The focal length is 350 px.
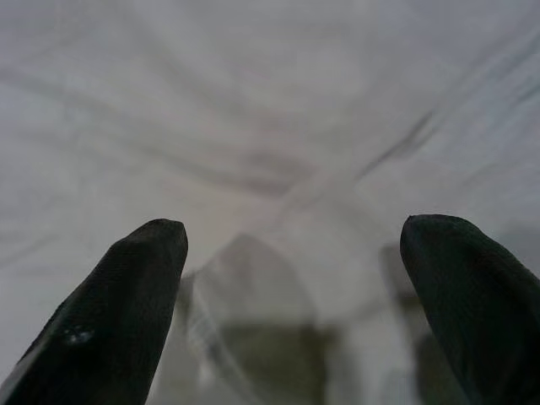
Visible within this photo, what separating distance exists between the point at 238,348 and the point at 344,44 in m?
0.14

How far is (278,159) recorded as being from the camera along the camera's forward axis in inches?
5.83

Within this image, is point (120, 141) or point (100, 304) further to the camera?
point (120, 141)

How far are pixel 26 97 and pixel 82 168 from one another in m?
0.06

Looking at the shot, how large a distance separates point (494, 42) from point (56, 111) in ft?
0.70

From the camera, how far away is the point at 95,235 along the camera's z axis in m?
0.15

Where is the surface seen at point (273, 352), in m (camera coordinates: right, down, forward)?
(0.000, 0.049, 0.111)

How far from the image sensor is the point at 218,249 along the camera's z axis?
132 mm

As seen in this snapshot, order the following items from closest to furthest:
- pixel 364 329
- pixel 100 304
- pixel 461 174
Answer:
pixel 100 304, pixel 364 329, pixel 461 174

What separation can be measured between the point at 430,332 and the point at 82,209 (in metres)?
0.15

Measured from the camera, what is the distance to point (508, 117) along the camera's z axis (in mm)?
133

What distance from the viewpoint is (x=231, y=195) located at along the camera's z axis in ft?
0.47

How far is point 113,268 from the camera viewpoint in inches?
2.75

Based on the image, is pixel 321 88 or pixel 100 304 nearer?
pixel 100 304

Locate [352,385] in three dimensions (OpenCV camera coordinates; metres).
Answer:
(0.024, 0.055, 0.103)

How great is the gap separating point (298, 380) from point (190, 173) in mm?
95

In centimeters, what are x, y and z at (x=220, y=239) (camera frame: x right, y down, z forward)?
(-2.0, 1.5, 13.4)

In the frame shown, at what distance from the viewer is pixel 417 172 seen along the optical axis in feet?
0.43

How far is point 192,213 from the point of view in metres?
0.14

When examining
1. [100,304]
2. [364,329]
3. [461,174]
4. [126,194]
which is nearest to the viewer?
[100,304]

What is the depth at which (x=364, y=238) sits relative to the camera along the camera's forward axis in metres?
0.12

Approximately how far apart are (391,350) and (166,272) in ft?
0.23

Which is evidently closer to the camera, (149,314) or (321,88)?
(149,314)
